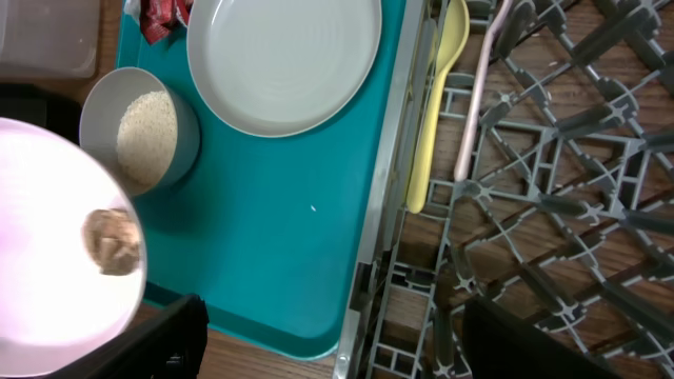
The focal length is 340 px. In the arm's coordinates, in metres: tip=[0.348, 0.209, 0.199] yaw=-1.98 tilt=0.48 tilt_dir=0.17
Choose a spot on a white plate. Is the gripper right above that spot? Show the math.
White plate: at (281, 53)
Going straight down, the gripper lands at: (389, 236)
Offset right in the image ≈ -0.110 m
Offset up in the image ≈ 0.152 m
Image right, in the arm's axes = (cos(yaw), sin(yaw)) = (cos(-1.98), sin(-1.98)) = (-0.398, -0.917)
Image up, in the arm's axes = (-sin(yaw), cos(yaw)) = (0.917, -0.398)
Move = offset right × image right + offset up × image up = -0.110 × (-0.398, -0.917) + 0.152 × (0.917, -0.398) = (0.183, 0.040) m
Target = tip + move = (0.348, 0.209) + (0.183, 0.040) = (0.531, 0.249) m
Length of the move = √(0.183² + 0.040²) = 0.187 m
Lined up (within 0.02 m)? 0.187 ≥ 0.02, so no
